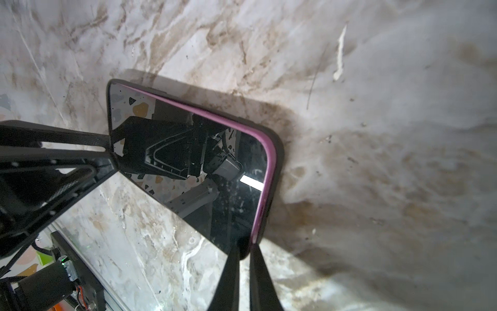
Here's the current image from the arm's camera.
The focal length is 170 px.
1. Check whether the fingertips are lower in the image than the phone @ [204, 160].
Yes.
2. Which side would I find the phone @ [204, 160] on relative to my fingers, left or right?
Should be left.
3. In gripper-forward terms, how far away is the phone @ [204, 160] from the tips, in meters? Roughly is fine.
The phone @ [204, 160] is 0.03 meters ahead.
